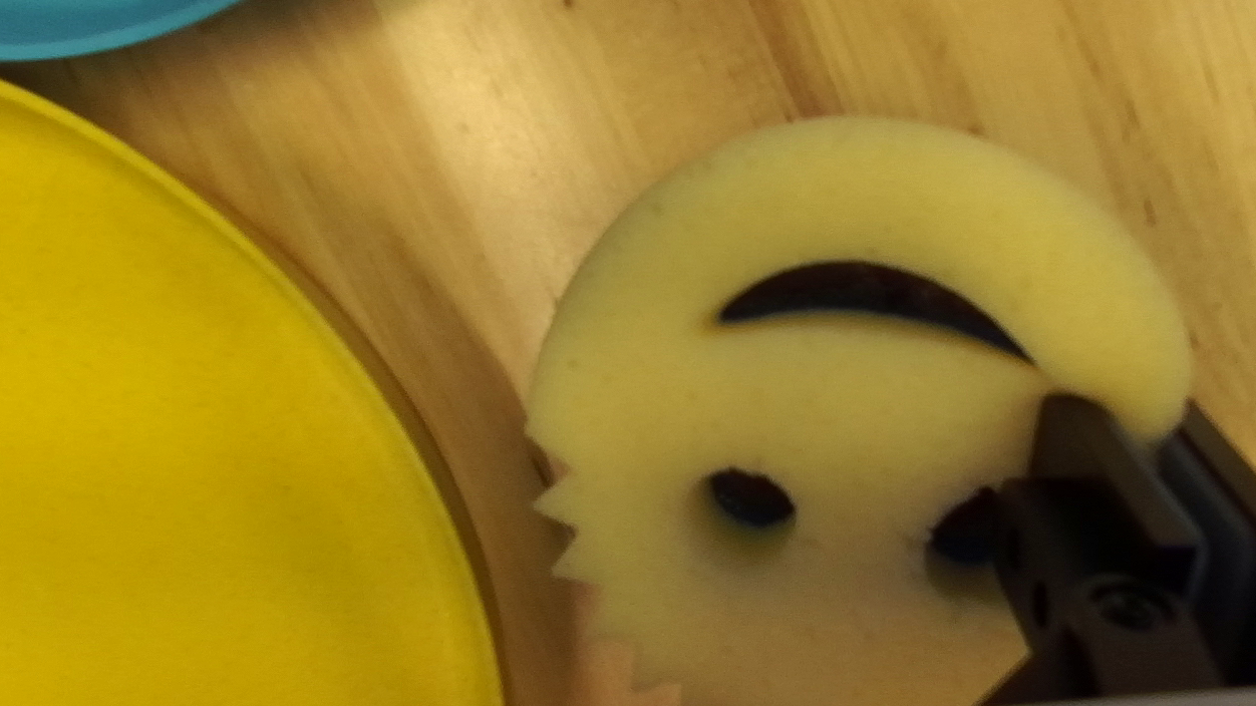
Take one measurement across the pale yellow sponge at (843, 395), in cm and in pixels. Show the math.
Actual size ≈ 9.7 cm
Edges: (654, 680), (1007, 151)
Size in the image = √((1007 - 654)² + (680 - 151)²) = 636 px
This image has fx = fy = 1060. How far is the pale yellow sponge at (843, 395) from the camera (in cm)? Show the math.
Depth = focal length · actual size / size in the image = 1060 · 9.7 / 636 = 16.2 cm
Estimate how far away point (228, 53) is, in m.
0.20
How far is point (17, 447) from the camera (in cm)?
24.1
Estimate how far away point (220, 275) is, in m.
0.21
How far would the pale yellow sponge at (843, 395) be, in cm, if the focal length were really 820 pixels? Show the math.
Depth = focal length · actual size / size in the image = 820 · 9.7 / 636 = 12.5 cm
